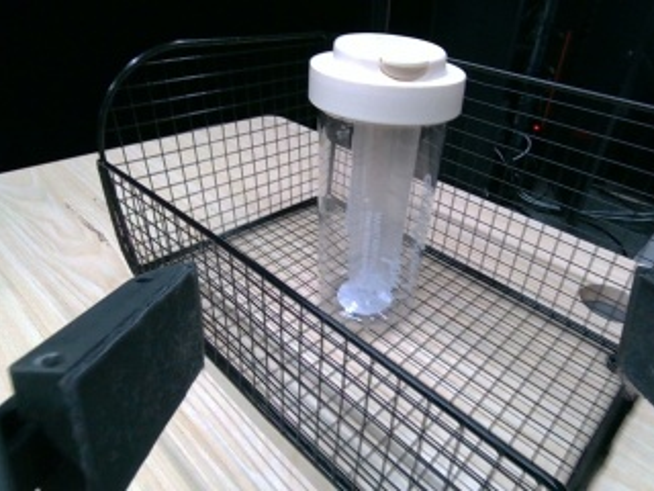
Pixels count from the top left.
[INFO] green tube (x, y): green tube not found
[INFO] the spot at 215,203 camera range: 47cm
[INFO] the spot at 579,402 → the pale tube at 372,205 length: 18cm
